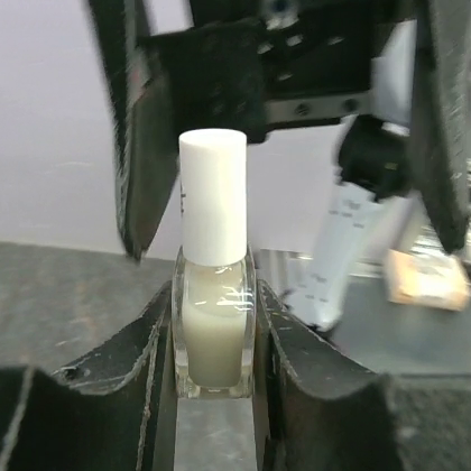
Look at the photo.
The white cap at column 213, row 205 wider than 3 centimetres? no
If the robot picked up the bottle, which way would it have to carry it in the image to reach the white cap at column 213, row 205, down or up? up
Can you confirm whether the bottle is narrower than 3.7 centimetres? yes
